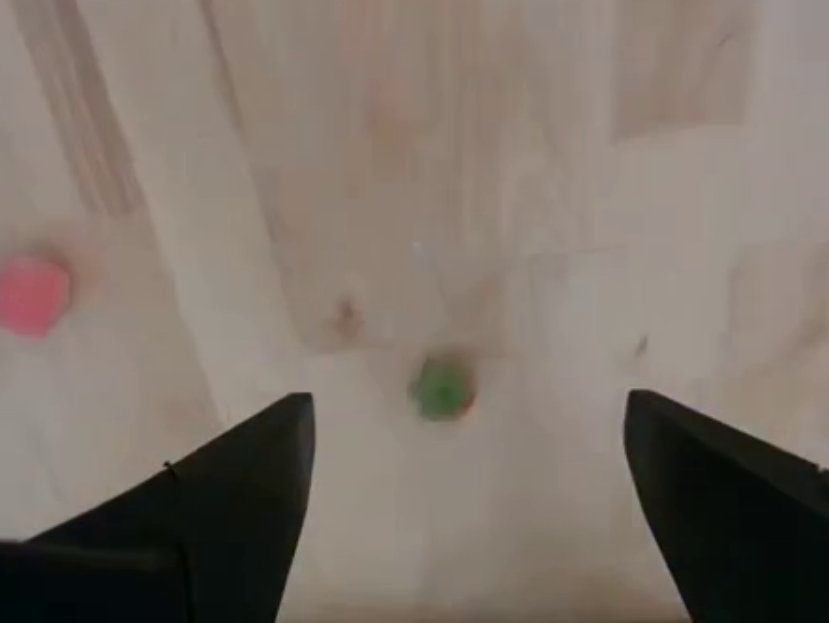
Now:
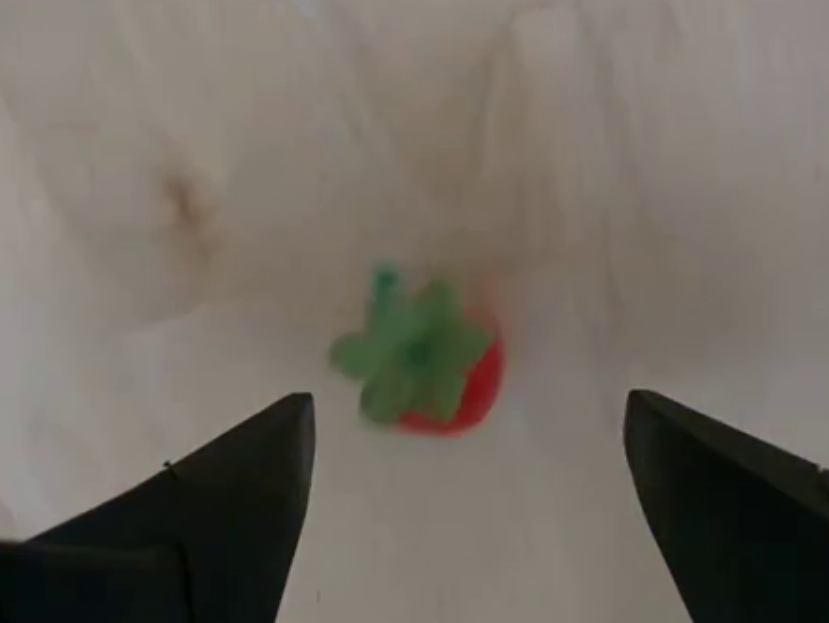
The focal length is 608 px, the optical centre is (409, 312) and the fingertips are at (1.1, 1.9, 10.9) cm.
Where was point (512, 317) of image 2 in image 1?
[484, 381]
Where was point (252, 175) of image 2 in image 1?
[383, 308]
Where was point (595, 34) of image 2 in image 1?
[534, 280]
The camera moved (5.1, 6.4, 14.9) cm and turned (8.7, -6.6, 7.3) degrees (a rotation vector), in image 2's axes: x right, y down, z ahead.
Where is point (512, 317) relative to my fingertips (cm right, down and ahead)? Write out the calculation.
Match in image 1: (484, 381)
Lens distortion: small
Without the rotation = (484, 381) rotated by (-8.7, 6.6, -7.3) degrees = (574, 464)
Disparity in y = 464 - 317 = 147 px
Pixels from centre = 464 - 312 = 152 px
Depth = (focal length * move down - pixels from centre * move ahead) / disparity = (608 * 6.4 - 152 * 14.9) / 147 = (3891.2 - 2264.8) / 147 = 1626.4 / 147 = 11.1 cm
Right of the camera = (x - centre x) * depth / focal length = (512 - 409) * 11.1 / 608 = 1.9 cm
Down from the camera = (y - centre y) * depth / focal length = (317 - 312) * 11.1 / 608 = 0.1 cm
Offset = (right, down, depth) - fingertips = (1.9, 0.1, 11.1) - (1.1, 1.9, 10.9) = (0.8, -1.8, 0.2) cm
Would the fingertips close on that exact spot? maybe
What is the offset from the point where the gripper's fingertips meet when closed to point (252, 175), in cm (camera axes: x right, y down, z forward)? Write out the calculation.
Match in image 1: (383, 308)
Lens distortion: small
Without the rotation = (383, 308) rotated by (-8.7, 6.6, -7.3) degrees = (459, 400)
Disparity in y = 400 - 175 = 225 px
Pixels from centre = 400 - 312 = 88 px
Depth = (focal length * move down - pixels from centre * move ahead) / disparity = (608 * 6.4 - 88 * 14.9) / 225 = (3891.2 - 1311.2) / 225 = 2580 / 225 = 11.5 cm
Right of the camera = (x - centre x) * depth / focal length = (252 - 409) * 11.5 / 608 = -3.0 cm
Down from the camera = (y - centre y) * depth / focal length = (175 - 312) * 11.5 / 608 = -2.6 cm
Offset = (right, down, depth) - fingertips = (-3.0, -2.6, 11.5) - (1.1, 1.9, 10.9) = (-4.1, -4.5, 0.6) cm
Would the fingertips close on that exact spot? no
